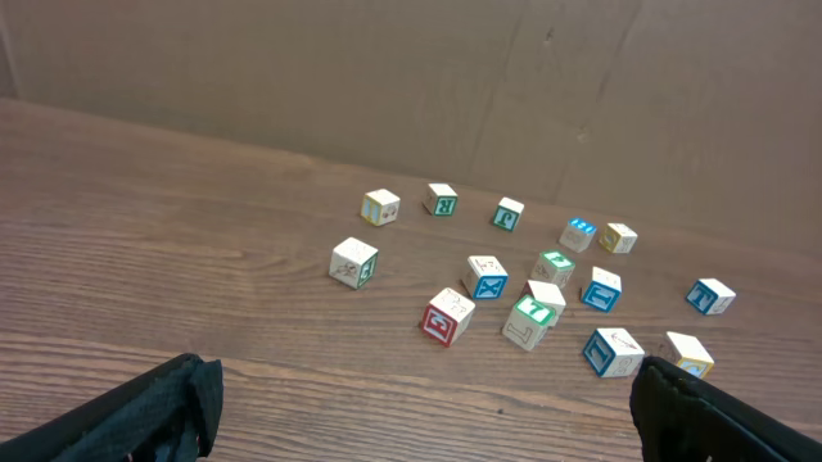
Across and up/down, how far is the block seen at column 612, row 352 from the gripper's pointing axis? It's 0.163m to the right and 0.164m down in the gripper's frame.
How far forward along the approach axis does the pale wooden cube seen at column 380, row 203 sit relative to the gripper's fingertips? 0.354m ahead.
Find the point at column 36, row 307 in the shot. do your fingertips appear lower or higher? In the shot, the fingertips appear lower than the point at column 36, row 307.
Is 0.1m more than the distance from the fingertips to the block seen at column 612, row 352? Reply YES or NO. NO
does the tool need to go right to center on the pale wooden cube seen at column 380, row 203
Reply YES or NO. NO
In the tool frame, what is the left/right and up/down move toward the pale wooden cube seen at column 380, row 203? Go 0.034m to the left and 0.101m down.
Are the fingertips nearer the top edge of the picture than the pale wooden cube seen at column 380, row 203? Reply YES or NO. NO.
